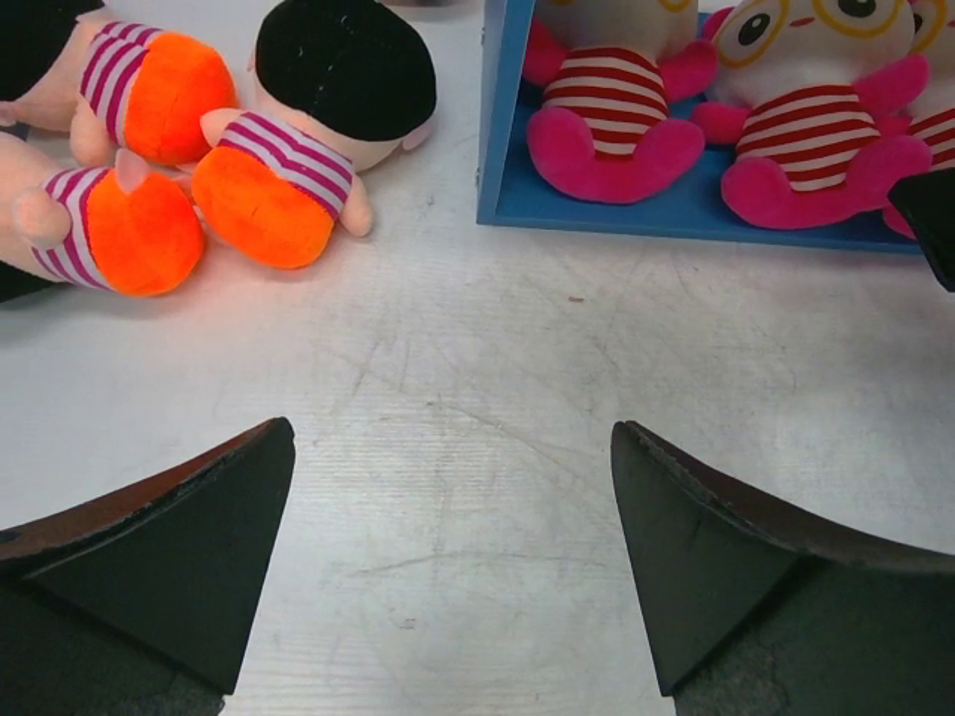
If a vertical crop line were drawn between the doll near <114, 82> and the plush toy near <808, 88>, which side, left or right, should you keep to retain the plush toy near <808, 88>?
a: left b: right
b
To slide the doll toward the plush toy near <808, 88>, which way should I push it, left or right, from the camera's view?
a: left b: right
b
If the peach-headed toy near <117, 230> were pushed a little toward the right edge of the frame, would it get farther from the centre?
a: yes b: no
b
